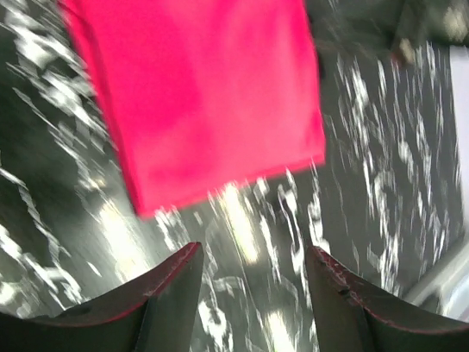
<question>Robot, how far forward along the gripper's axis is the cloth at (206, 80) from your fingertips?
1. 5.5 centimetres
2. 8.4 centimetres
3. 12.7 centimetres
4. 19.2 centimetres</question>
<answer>4</answer>
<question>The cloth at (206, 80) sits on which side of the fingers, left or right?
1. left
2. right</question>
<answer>1</answer>
